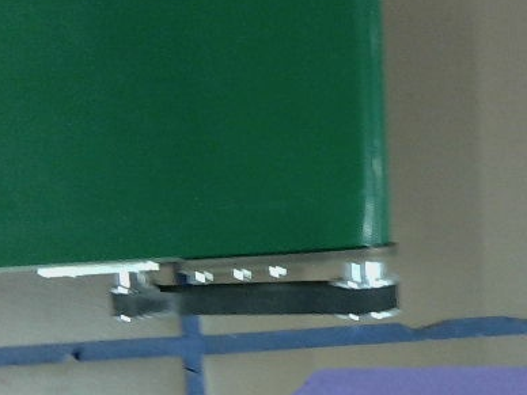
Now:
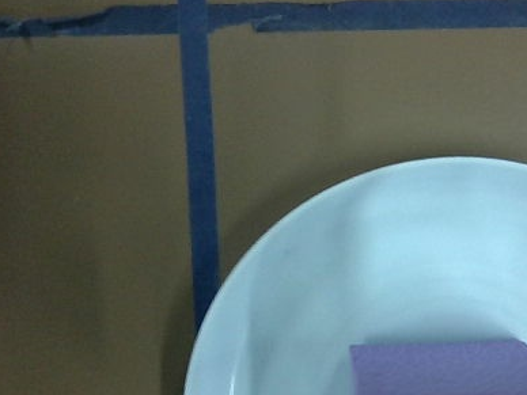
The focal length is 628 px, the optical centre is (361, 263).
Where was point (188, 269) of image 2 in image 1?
out of view
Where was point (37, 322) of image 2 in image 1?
out of view
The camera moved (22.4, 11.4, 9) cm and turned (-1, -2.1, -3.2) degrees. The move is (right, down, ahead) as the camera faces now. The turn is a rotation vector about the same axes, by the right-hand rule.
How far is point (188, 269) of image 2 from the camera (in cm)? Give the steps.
Match in image 1: out of view, so can't triangulate
Depth by eye ~ 23.1 cm
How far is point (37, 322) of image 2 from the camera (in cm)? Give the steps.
Match in image 1: out of view, so can't triangulate
Depth by eye ~ 23.6 cm
